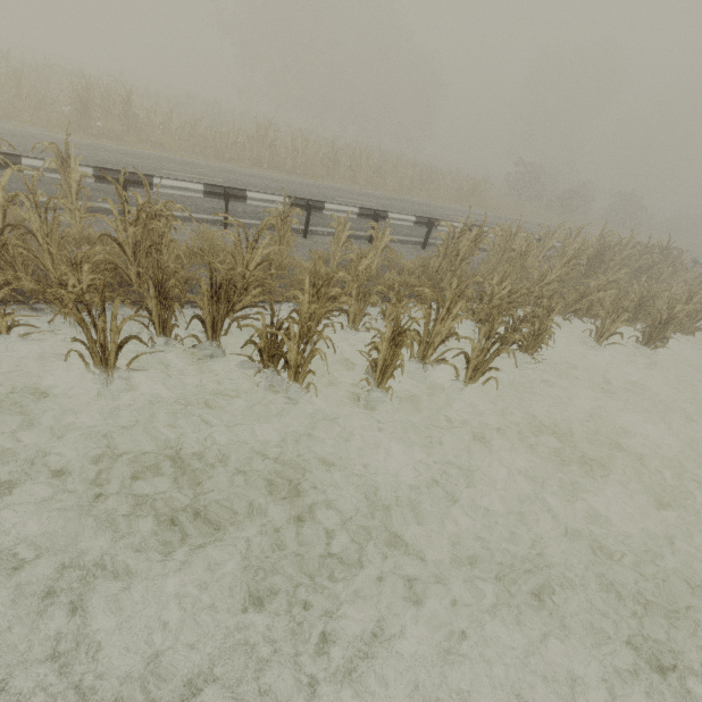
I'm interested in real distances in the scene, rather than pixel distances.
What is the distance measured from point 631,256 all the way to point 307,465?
1449 centimetres

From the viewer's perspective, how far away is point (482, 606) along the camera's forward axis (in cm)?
361

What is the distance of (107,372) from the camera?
4378 millimetres

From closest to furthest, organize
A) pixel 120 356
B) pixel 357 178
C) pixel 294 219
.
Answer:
pixel 120 356
pixel 294 219
pixel 357 178

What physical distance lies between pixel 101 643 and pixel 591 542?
5282 mm

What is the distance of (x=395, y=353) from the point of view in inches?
208

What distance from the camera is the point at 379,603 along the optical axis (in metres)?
3.41

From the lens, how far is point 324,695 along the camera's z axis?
9.08 feet

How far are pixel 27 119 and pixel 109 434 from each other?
52.5 feet

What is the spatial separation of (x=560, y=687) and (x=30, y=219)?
25.3 feet

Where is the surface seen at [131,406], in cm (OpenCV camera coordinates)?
(-283, 71, 467)

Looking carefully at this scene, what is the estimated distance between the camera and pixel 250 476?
4218mm

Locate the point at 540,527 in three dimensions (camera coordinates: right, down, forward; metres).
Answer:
(2.40, 2.25, 4.59)

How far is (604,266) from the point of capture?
42.9 feet

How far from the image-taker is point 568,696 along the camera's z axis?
3136 mm

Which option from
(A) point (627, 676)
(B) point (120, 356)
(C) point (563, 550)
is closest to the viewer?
(A) point (627, 676)

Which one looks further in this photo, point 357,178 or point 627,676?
point 357,178

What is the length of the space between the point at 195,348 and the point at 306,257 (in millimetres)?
4163

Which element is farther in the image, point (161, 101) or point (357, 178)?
point (161, 101)

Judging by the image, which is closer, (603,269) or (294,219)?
(294,219)

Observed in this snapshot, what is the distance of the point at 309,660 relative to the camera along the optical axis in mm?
2925

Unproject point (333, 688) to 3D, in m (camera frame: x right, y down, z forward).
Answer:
(-0.14, 2.65, 2.81)
